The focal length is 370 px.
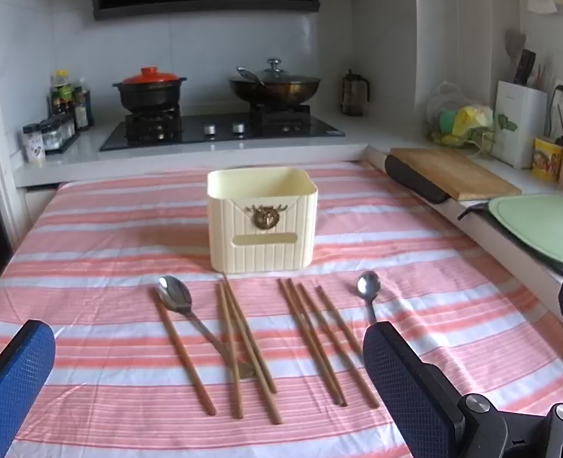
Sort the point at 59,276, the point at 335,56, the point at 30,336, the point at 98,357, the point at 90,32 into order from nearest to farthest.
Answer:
the point at 30,336 → the point at 98,357 → the point at 59,276 → the point at 90,32 → the point at 335,56

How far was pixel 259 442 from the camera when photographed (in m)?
0.304

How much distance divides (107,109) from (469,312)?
1.404 metres

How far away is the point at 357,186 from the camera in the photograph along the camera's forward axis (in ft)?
2.906

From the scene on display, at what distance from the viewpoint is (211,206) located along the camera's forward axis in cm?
50.9

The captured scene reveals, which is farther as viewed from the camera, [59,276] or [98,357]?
[59,276]

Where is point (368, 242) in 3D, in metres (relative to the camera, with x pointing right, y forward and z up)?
(0.157, 0.648, -0.024)

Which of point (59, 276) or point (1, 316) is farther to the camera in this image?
point (59, 276)

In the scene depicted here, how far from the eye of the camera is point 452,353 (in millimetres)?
411

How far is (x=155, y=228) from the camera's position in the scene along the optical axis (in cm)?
65.9

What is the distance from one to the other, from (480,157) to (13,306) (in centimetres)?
120.1

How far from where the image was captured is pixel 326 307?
492 millimetres

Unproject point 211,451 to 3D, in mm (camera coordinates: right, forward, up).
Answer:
(-54, 290, -206)

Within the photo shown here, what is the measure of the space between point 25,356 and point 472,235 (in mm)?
720

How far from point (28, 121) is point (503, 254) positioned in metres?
1.289

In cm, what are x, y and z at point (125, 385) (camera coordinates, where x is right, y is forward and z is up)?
(-16.2, 34.6, -17.3)

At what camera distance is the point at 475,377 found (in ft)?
1.229

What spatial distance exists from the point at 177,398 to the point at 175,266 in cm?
25.4

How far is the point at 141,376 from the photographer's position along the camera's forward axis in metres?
0.362

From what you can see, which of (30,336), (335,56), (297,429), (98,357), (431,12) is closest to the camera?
(30,336)

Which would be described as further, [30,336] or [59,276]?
[59,276]

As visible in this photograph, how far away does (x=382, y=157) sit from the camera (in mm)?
972

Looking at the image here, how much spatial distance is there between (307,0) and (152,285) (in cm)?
126.0
